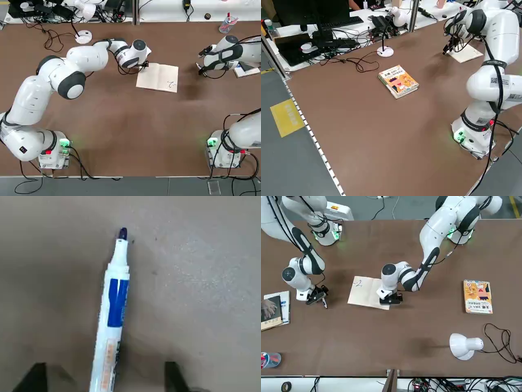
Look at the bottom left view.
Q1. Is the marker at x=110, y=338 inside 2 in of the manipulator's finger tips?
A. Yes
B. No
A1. A

